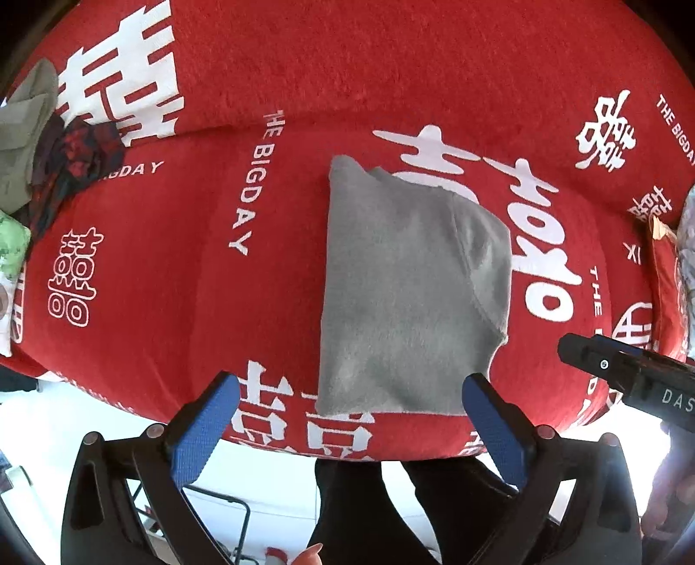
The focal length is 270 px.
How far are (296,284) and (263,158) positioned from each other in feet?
0.70

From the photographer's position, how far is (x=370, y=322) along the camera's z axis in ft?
0.87

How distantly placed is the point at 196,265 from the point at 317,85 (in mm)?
302

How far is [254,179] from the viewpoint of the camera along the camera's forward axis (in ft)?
1.16

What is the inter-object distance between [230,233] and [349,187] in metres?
0.17

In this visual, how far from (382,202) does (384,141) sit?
6.14 inches

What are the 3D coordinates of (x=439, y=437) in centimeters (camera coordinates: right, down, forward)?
(12.3, 19.4, 31.8)

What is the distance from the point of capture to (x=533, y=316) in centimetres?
32.5

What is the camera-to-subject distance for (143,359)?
11.73 inches

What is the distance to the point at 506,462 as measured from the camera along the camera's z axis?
67 mm

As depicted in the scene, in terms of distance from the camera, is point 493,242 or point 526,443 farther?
point 493,242

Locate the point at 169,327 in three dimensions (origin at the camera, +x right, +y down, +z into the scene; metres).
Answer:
(-0.251, 0.043, 0.311)

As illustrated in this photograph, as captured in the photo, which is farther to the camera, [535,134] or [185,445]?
[535,134]

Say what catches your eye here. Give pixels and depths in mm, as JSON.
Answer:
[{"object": "grey garment", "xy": [404, 296], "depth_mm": 272}]

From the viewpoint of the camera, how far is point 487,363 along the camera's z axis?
275 mm

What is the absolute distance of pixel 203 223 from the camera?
1.110ft

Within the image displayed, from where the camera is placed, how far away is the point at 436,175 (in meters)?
0.36

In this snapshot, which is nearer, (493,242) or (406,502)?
(493,242)
